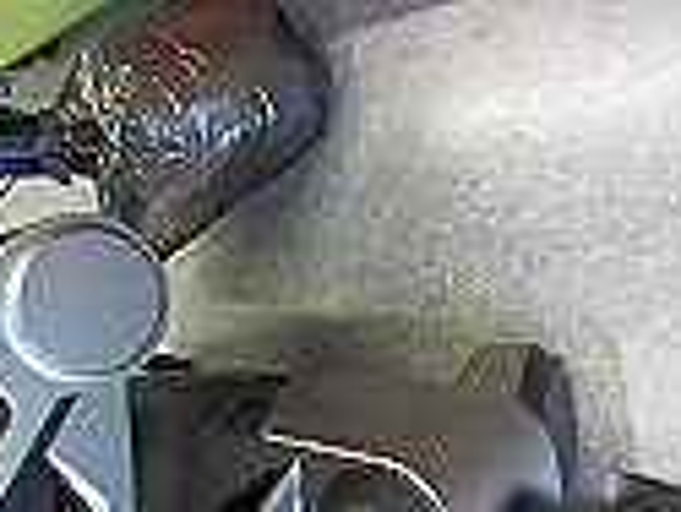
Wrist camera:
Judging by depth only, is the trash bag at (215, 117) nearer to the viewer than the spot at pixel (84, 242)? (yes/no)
no

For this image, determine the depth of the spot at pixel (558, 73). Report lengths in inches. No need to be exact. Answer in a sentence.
Seen from the camera, the spot at pixel (558, 73) lies at a depth of 18 in.

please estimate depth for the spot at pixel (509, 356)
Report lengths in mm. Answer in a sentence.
The distance between the lens and the spot at pixel (509, 356) is 406 mm.

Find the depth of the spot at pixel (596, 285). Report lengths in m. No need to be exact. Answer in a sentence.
The depth of the spot at pixel (596, 285) is 0.44 m.

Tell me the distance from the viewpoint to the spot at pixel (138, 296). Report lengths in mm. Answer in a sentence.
In camera coordinates, the spot at pixel (138, 296) has a depth of 353 mm.

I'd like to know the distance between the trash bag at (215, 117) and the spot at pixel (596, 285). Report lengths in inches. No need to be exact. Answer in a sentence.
The actual distance between the trash bag at (215, 117) and the spot at pixel (596, 285) is close to 16 in.

